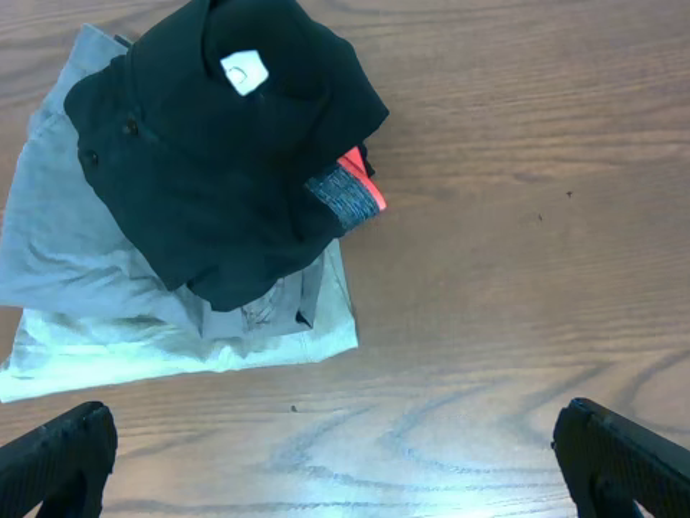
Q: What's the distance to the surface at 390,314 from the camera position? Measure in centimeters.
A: Somewhere near 44.5 centimeters.
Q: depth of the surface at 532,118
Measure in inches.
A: Estimated at 18.8 inches.
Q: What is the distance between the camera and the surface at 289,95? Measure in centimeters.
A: The surface at 289,95 sits about 35.4 centimeters away.
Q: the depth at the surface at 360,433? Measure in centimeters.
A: Around 42.5 centimeters.
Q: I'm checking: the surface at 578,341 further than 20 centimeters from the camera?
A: yes
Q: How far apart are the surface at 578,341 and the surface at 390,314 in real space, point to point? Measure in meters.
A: approx 0.174 meters
